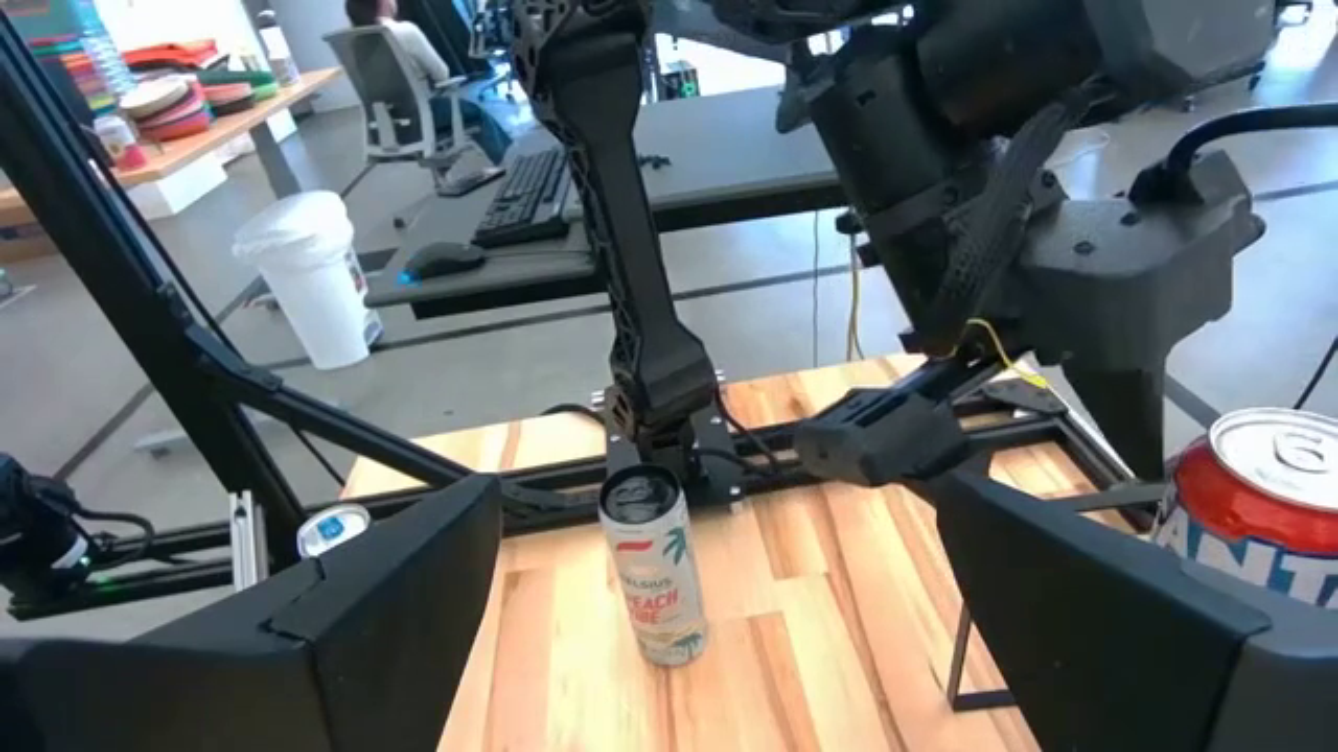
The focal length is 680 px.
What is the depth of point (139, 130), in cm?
187.6
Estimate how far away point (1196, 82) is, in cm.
16.8
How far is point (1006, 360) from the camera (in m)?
0.24
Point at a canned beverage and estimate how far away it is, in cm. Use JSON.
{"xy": [642, 502], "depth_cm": 43.4}
